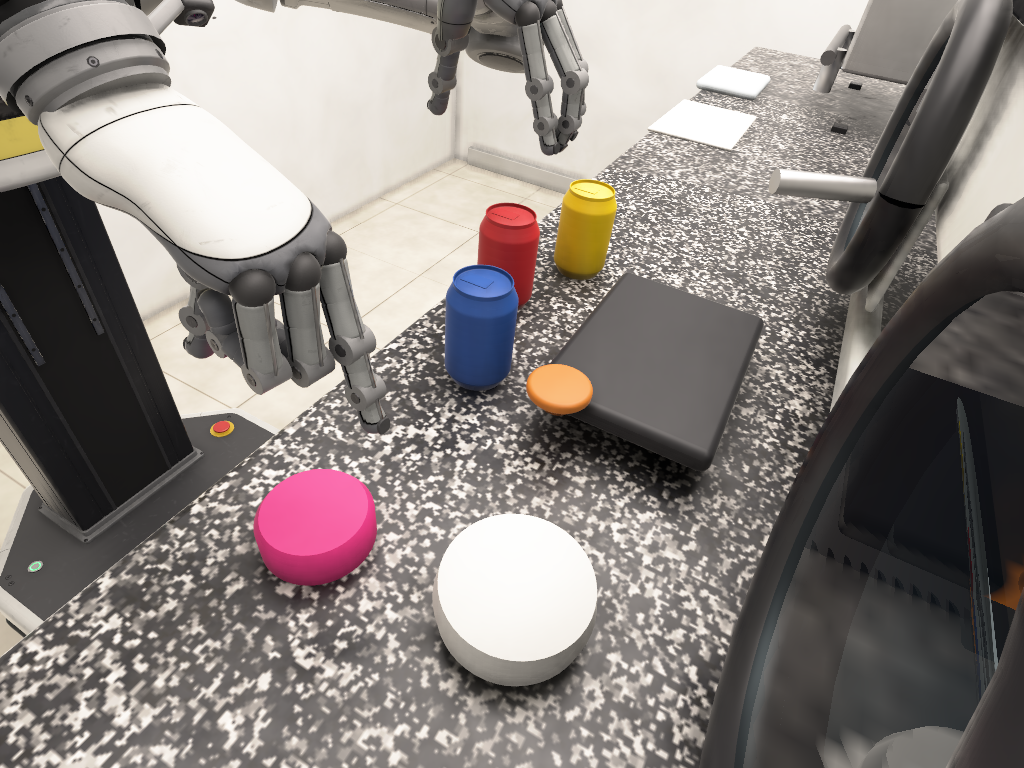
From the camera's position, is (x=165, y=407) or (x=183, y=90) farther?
(x=183, y=90)

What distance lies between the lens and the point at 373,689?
328mm

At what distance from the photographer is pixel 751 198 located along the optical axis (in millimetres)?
906

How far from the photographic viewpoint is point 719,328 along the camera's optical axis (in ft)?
1.80

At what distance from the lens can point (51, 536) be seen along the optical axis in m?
1.04

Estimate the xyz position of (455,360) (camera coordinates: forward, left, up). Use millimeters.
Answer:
(497, 48, 20)

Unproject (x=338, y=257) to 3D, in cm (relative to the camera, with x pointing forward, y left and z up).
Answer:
(27.3, 8.1, 5.9)

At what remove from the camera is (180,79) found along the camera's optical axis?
1.72 metres

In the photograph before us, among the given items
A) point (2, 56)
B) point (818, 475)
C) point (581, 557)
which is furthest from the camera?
point (581, 557)

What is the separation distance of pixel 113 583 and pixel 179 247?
0.24 metres

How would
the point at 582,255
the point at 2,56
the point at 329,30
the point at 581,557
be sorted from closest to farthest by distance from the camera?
the point at 2,56, the point at 581,557, the point at 582,255, the point at 329,30

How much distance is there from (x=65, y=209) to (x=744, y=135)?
3.756 ft

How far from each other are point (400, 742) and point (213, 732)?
0.319 ft

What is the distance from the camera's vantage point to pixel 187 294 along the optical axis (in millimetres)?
2022

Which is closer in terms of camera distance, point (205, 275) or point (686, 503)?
point (205, 275)

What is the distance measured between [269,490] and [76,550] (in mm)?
871

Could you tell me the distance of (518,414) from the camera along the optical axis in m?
0.50

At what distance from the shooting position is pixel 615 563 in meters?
0.40

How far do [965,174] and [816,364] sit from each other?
211mm

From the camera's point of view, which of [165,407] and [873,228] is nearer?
[873,228]

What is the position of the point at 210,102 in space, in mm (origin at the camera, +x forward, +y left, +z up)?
(1828, 944, 881)

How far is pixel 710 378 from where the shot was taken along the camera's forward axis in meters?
0.49

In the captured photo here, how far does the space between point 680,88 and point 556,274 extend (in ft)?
7.25
